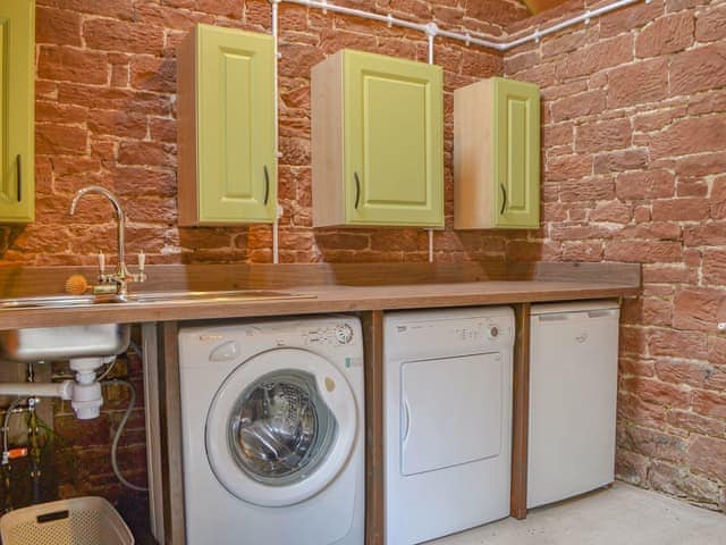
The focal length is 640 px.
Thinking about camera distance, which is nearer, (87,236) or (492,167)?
(87,236)

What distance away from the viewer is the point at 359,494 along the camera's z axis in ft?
7.36

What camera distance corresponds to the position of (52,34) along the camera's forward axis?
243 centimetres

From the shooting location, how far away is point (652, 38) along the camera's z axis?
2877mm

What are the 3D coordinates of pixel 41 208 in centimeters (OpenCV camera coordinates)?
(-122, -24, 242)

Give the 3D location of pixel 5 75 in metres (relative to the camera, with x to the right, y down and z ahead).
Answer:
(-1.15, -0.63, 2.05)

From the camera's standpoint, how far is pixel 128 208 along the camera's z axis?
8.46 ft

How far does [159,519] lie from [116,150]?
4.64 ft

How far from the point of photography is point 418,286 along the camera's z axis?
2.93 m

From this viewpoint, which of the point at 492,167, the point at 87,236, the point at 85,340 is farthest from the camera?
the point at 492,167

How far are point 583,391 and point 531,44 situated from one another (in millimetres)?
1886

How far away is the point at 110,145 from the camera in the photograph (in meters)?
2.55

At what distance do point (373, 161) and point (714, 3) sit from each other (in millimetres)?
1553

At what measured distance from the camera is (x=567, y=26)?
3258 mm

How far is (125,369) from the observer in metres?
2.55

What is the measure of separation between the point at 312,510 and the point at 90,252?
1.31 metres

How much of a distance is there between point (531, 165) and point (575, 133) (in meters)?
0.26

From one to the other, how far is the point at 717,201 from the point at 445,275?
1.31m

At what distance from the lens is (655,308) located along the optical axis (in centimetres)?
290

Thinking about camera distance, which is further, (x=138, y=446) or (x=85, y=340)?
(x=138, y=446)

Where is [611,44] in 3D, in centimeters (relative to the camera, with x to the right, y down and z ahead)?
(119, -109, 305)

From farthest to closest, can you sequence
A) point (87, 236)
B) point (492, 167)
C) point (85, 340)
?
point (492, 167), point (87, 236), point (85, 340)

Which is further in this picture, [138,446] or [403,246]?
[403,246]
